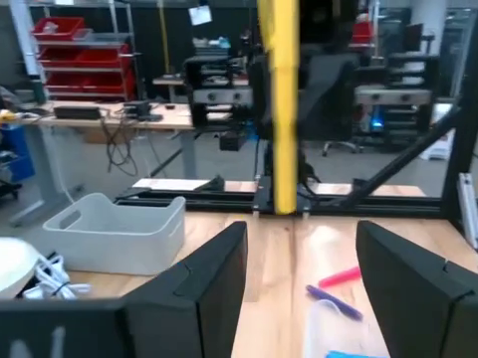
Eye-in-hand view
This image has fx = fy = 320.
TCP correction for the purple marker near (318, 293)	0.052 metres right; 0.265 metres down
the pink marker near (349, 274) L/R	right
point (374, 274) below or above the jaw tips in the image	below
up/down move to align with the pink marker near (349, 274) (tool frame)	0.262 metres down
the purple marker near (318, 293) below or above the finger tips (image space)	below
